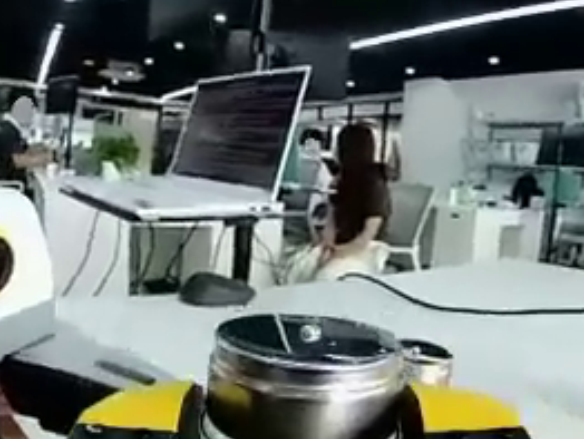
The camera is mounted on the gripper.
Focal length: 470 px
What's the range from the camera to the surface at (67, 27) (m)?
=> That's 5.42 metres.
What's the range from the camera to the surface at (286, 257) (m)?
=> That's 2.36 metres.
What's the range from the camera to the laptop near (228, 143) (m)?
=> That's 0.87 metres.
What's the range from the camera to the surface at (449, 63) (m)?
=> That's 5.57 metres.
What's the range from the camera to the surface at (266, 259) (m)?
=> That's 2.29 metres.
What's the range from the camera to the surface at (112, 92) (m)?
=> That's 6.15 metres.
